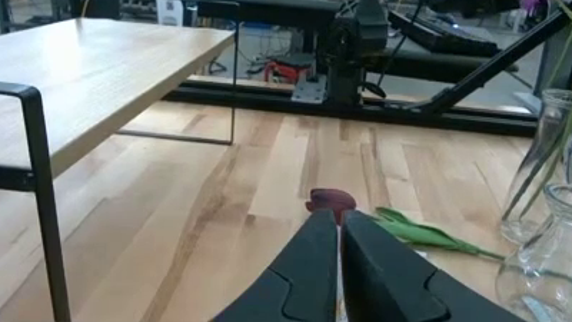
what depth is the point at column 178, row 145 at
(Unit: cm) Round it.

60 cm

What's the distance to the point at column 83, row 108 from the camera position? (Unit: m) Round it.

0.28 m

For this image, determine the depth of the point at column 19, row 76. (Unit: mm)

327 mm

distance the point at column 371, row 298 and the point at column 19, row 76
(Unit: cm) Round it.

33 cm

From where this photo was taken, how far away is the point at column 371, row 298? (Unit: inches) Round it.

3 in

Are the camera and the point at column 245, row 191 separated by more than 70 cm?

Nope

